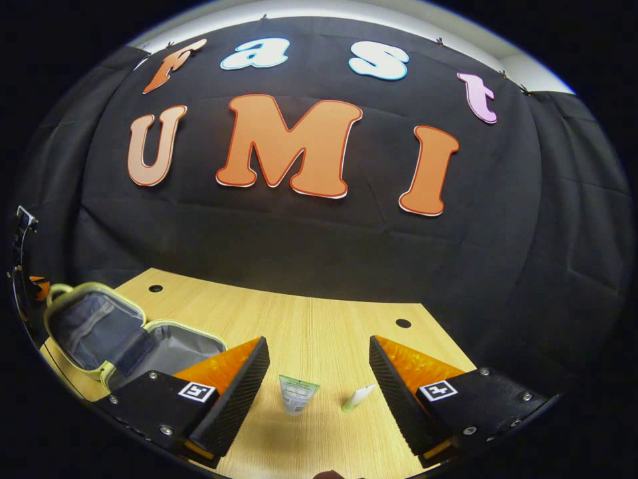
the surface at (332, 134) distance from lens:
0.495 m
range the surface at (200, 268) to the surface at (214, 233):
0.168 m
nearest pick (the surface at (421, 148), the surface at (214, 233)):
the surface at (421, 148)
